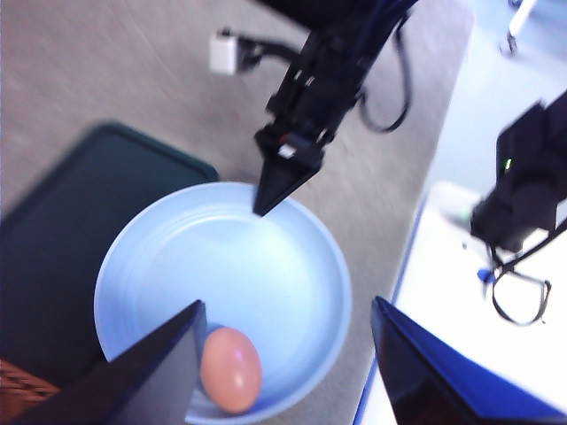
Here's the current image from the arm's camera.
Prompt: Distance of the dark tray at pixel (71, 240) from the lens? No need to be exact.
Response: 392 millimetres

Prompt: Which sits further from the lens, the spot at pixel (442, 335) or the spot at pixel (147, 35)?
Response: The spot at pixel (147, 35)

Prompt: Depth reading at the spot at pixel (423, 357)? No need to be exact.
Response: 88 millimetres

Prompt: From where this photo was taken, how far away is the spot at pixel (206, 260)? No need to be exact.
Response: 351 millimetres

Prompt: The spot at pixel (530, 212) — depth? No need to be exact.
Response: 361 millimetres

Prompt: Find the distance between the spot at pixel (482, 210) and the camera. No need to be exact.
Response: 448 millimetres

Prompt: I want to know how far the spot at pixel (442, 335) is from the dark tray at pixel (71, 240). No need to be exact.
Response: 374 millimetres

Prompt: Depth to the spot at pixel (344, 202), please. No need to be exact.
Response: 476 millimetres

